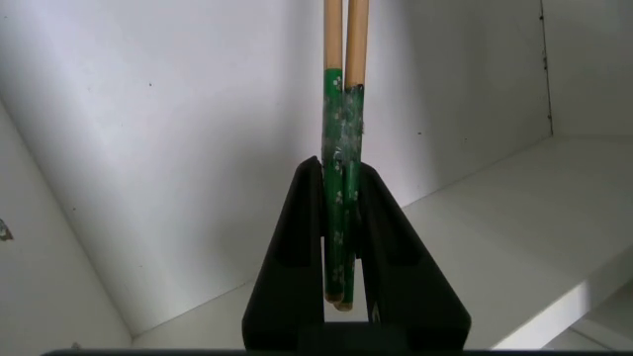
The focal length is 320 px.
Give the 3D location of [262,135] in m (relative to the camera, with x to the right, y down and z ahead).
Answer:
(-0.035, -0.030, 0.225)

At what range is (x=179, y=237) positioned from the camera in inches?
8.44

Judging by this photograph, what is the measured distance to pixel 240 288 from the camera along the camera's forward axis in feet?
0.755

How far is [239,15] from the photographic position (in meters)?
0.208

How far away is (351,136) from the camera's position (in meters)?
0.104

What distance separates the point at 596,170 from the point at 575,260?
0.112 metres

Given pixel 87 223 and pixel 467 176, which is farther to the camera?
pixel 467 176

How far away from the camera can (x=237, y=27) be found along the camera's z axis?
0.686ft

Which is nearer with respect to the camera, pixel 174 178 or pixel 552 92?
pixel 174 178

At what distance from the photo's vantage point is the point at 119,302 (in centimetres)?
20.7

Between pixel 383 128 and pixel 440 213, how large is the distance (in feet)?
0.259

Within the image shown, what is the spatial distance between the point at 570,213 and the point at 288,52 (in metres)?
0.206

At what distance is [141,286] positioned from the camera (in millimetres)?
210

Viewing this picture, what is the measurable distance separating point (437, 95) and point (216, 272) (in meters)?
0.223

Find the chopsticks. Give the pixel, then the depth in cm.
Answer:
(341, 147), 10.3 cm

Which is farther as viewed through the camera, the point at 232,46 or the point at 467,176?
the point at 467,176

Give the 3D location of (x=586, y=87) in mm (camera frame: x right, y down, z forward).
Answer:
(232, -77, 268)

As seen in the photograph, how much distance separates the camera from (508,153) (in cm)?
30.2
